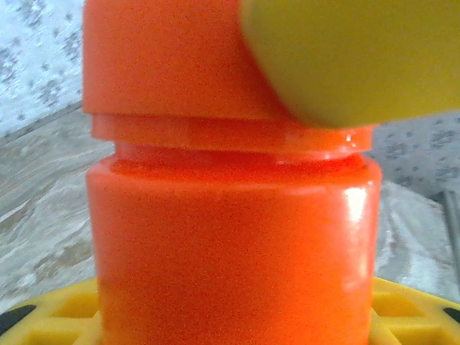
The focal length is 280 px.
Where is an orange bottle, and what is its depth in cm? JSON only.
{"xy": [233, 212], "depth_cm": 4.3}
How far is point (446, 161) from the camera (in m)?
0.595
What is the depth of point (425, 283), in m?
0.420
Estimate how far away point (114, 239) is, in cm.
4.9
